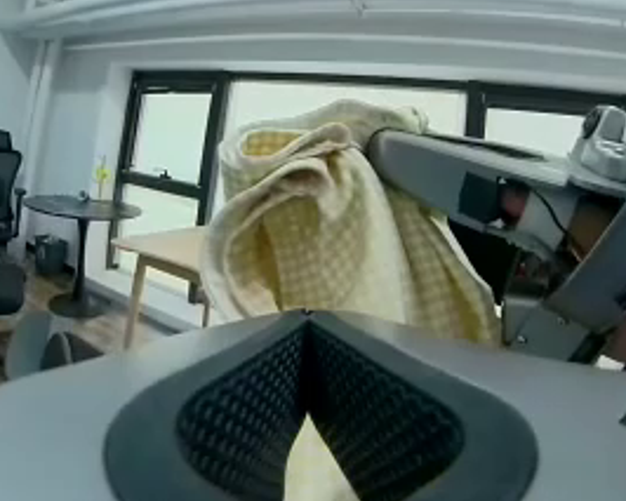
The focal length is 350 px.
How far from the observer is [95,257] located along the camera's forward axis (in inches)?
117.05

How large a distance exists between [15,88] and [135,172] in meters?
1.54

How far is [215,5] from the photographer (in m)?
1.67

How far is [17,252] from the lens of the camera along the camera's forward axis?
2917mm

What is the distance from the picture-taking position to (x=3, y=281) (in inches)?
56.34

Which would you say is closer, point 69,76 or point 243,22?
point 243,22

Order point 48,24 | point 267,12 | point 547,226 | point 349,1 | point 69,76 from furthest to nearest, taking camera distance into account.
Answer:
1. point 69,76
2. point 48,24
3. point 267,12
4. point 349,1
5. point 547,226

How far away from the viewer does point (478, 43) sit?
1628mm

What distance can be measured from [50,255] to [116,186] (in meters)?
0.87

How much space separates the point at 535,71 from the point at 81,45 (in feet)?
11.96

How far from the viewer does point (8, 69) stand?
93.55 inches

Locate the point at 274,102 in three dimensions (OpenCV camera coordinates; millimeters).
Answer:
(-285, -1069, 2412)

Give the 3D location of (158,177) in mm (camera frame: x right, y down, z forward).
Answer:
(-1301, -568, 2800)

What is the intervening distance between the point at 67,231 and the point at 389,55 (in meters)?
3.10

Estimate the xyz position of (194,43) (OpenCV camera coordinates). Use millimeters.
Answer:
(-883, -1471, 2194)

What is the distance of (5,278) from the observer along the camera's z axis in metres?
1.46

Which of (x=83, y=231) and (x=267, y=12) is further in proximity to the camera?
(x=83, y=231)

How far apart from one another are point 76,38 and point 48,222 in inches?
70.57

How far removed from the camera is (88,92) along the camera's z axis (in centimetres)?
258.4

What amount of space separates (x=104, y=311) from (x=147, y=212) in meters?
0.90

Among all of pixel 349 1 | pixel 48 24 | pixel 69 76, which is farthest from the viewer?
pixel 69 76

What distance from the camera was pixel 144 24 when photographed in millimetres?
2110

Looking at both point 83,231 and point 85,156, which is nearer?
point 83,231
